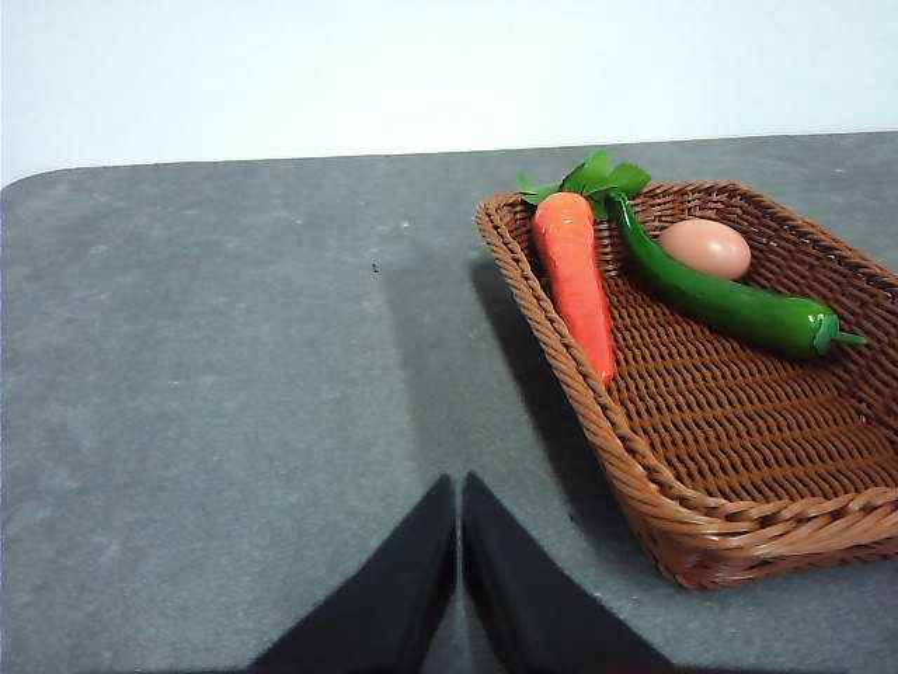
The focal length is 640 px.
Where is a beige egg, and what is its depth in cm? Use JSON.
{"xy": [705, 246], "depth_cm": 40.6}
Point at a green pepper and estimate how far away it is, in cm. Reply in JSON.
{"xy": [716, 298], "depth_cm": 36.8}
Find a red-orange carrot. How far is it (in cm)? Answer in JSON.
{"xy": [580, 281], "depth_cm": 35.5}
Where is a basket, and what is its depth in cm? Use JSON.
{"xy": [731, 450], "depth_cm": 29.6}
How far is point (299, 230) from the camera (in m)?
0.545
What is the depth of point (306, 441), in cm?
31.9
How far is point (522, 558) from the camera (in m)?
0.088
